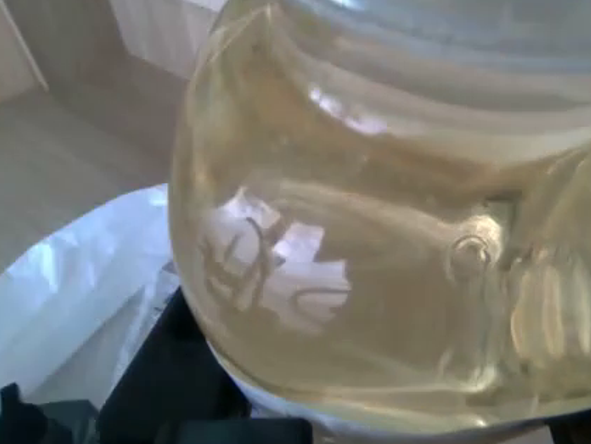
Query: How far does the camera sit from point (102, 85) in millimeters?
Result: 787 millimetres
Query: What's the range from the camera to point (44, 316) in millimeters?
Result: 423 millimetres
Query: What is the distance between the camera and point (31, 213) in millimeters?
Result: 582 millimetres
Query: distance camera point (24, 3)
[millimeters]
Result: 655 millimetres
